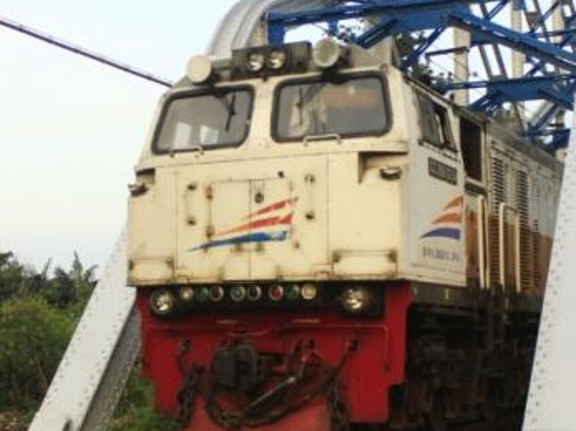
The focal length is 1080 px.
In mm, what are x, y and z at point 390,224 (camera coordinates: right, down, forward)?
(818, 72, 8583)

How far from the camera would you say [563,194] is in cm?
835

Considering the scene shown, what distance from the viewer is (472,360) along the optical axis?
10.7m

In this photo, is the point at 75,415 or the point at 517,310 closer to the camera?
the point at 75,415

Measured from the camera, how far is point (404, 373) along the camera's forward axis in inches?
350

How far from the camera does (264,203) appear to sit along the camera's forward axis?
9084 millimetres

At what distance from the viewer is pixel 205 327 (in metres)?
9.34

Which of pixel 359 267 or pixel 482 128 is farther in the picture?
pixel 482 128

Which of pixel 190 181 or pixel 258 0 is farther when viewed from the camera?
pixel 258 0

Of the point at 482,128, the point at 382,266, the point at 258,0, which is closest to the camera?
the point at 382,266

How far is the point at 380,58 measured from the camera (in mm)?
9498

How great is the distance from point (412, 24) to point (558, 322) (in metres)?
9.49

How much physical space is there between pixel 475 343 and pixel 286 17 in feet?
20.7

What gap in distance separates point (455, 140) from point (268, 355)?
2792 mm

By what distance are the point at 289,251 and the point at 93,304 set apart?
2623 millimetres

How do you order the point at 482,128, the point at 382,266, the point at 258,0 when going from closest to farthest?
1. the point at 382,266
2. the point at 482,128
3. the point at 258,0

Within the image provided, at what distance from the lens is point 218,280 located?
907 cm

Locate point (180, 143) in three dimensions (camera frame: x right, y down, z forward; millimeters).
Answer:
(-989, -661, 9862)

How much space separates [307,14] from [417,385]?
289 inches

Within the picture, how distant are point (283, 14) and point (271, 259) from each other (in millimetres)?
7065

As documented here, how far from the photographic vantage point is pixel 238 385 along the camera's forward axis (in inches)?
344

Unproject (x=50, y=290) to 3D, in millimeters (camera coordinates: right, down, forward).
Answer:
(-6678, 2124, 30232)

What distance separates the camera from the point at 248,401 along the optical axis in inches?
350
